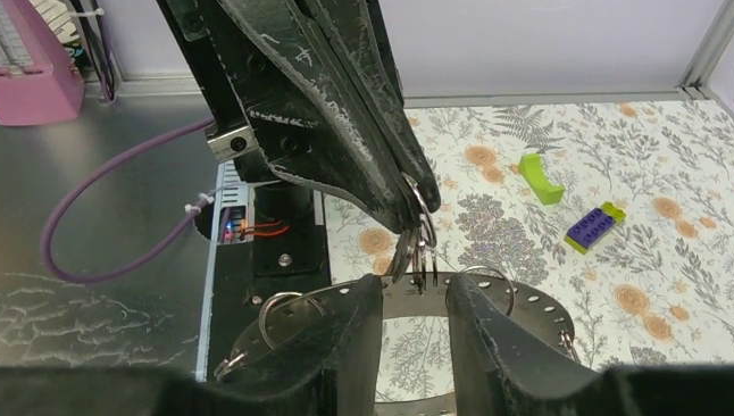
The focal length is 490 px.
Q1. 600 millimeters: is pixel [615, 21] farther than that from the camera? (Y/N)
A1. Y.

Q2. How far into the scene is pixel [158, 150], counting from the camera?
A2. 685 millimeters.

Q3. Is pixel [163, 254] more remote from the camera than pixel [239, 109]? (Y/N)
A3. Y.

Q4. From the camera's point of view, is pixel [168, 47] or pixel [719, 354] farther away?
A4. Pixel [168, 47].

Q5. How far is pixel [509, 59] from me, looking through this camera?
A5. 842 millimeters.

